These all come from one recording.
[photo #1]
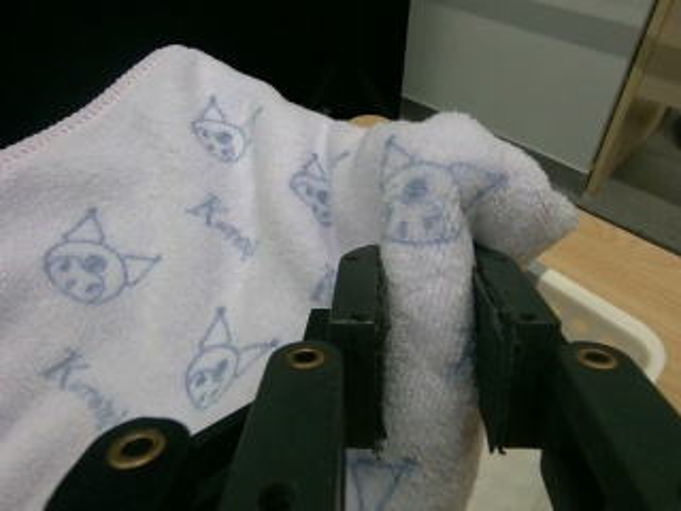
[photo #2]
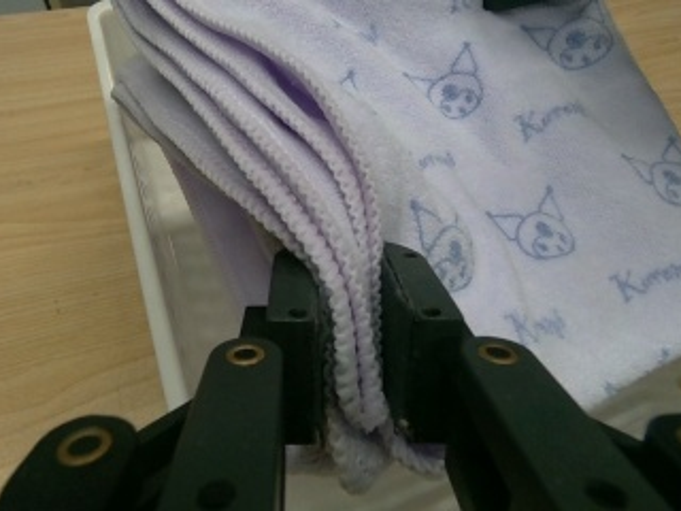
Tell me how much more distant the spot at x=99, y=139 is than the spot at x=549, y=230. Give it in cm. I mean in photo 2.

Approximately 13.0 cm.

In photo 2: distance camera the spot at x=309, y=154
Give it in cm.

Approximately 9.7 cm.

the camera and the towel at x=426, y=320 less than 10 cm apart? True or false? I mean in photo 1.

True.

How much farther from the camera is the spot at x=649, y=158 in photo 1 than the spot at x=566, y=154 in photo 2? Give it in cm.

128.5 cm.

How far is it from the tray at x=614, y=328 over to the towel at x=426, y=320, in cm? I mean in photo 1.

Approximately 16.6 cm.

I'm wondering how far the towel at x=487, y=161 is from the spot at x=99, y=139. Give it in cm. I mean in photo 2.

Approximately 24.6 cm.

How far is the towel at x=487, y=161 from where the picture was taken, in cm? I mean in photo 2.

Approximately 16.2 cm.

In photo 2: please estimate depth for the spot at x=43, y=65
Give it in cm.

Approximately 32.7 cm.

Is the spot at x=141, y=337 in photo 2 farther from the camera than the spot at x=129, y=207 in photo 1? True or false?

True.

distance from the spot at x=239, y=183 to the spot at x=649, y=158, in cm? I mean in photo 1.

Approximately 171.4 cm.

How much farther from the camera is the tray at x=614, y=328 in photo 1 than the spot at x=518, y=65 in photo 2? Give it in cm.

3.1 cm.

